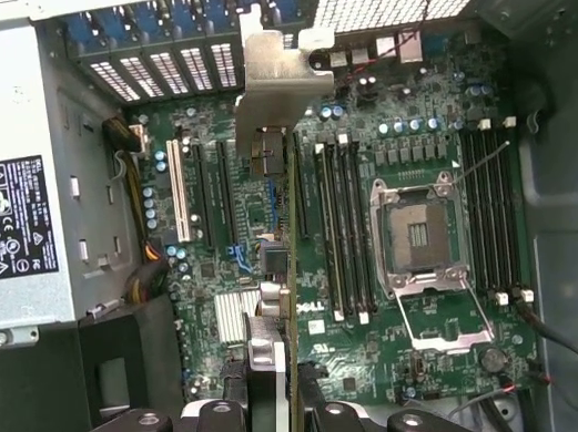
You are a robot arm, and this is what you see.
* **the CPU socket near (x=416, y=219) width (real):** 7.8 cm.
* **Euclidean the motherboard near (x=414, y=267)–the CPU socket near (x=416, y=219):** 4.1 cm.
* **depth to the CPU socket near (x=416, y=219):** 37.6 cm.
